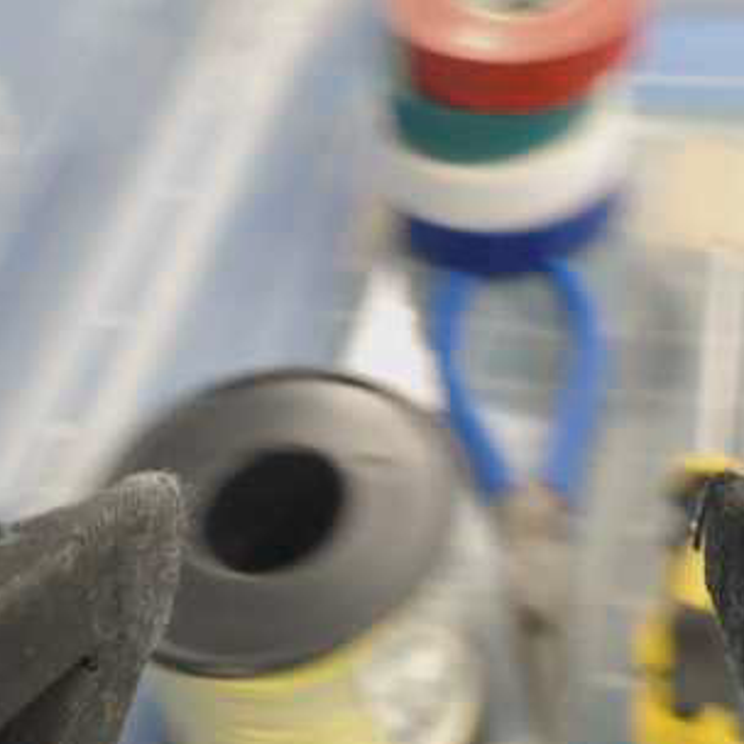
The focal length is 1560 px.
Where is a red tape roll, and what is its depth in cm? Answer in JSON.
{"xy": [512, 8], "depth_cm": 42.8}
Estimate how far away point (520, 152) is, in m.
0.445
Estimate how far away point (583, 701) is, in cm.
38.5
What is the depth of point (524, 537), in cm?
40.7
